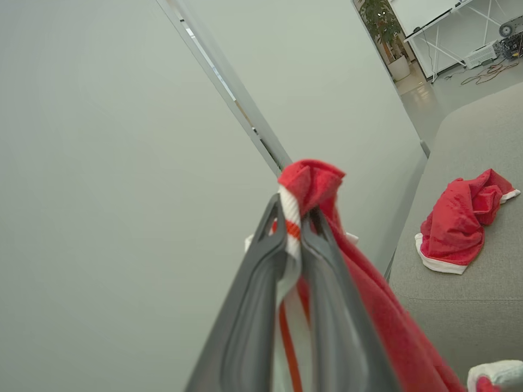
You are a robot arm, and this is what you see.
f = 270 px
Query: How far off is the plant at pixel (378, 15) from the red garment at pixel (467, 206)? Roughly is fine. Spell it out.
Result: Fourteen feet.
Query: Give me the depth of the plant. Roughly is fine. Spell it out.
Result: Thirteen feet.
